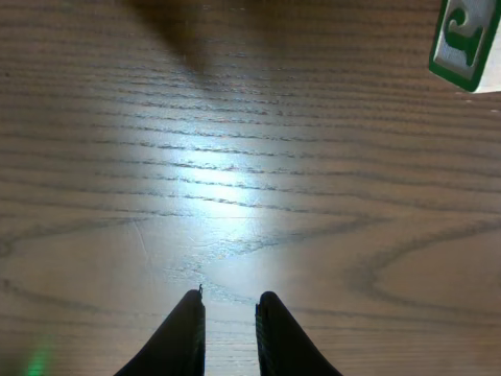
Q: In the hand cam, gripper up or down to aim squarely at the block?
A: up
Q: what's the side-to-side gap from the fingers to the block
Round it. Don't use digits.
A: right: eight centimetres
Q: How far past the fingertips, in the pointing direction, is the block? Round it. Don't use digits.
A: three centimetres
